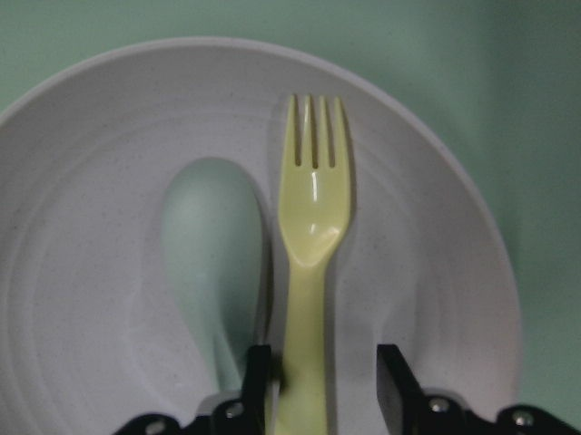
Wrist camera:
Of the pair the surface at (200,227) and the surface at (186,349), the one farther out is the surface at (186,349).
The 3D distance between the surface at (153,20) and the surface at (433,327) comes to 0.151 m.
The surface at (200,227) and the surface at (82,156) sit about 0.051 m from each other.
A string stretched from the surface at (108,160) to the surface at (517,16) would measure 0.155 m.
The surface at (517,16) lies at roughly 0.150 m from the camera.
From the look of it, the surface at (82,156) is 0.147 m from the camera.
The scene depth at the surface at (153,20) is 0.153 m.
The surface at (433,327) has a depth from the camera of 0.152 m.
